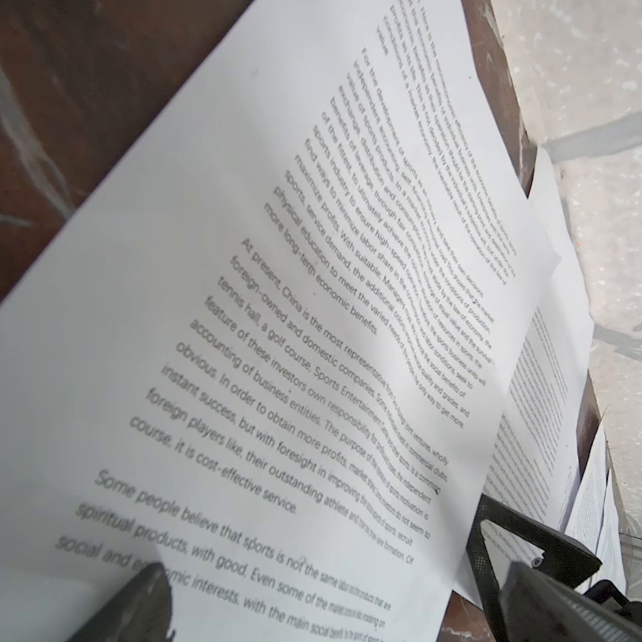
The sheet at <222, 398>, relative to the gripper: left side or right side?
Left

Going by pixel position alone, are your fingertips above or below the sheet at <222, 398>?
Below

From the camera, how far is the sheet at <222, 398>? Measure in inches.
4.4 inches

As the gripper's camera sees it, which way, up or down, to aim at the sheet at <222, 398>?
Up

